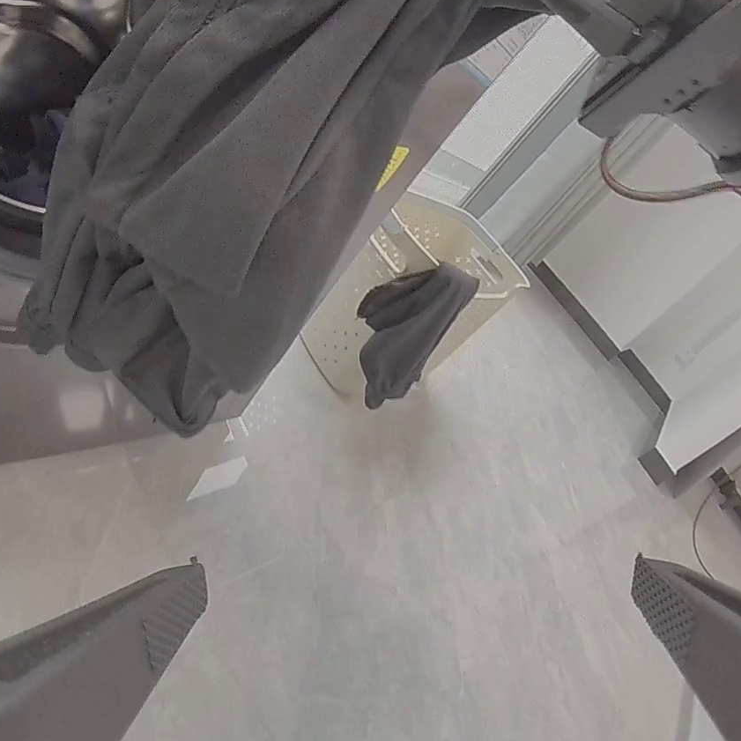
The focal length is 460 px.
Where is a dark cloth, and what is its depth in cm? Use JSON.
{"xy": [413, 309], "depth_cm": 72.3}
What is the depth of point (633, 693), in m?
0.792
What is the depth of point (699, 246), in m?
2.081
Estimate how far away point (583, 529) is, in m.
1.119
